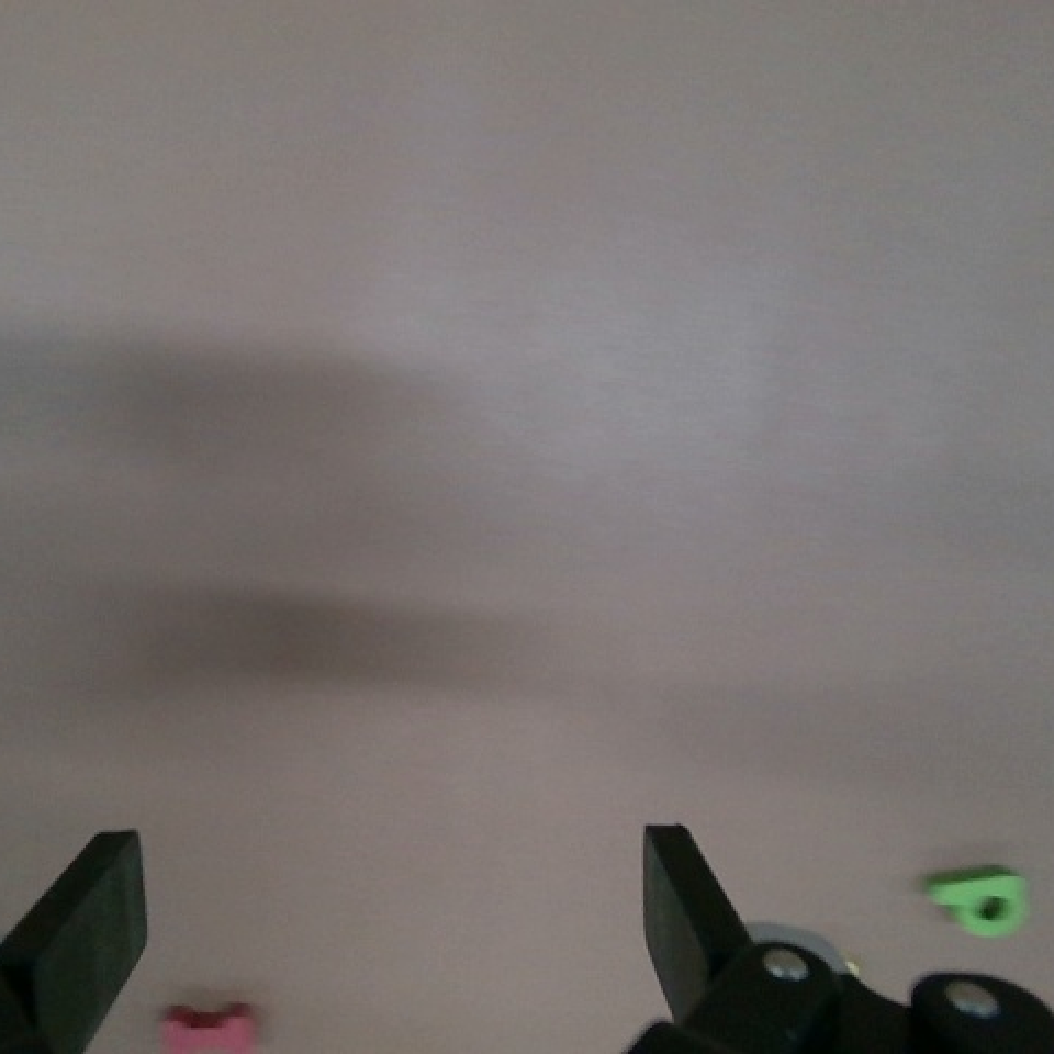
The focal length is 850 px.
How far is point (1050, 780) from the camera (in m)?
0.310
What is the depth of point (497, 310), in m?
0.277
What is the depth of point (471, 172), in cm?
26.9
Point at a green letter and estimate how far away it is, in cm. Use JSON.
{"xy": [982, 896], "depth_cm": 31.4}
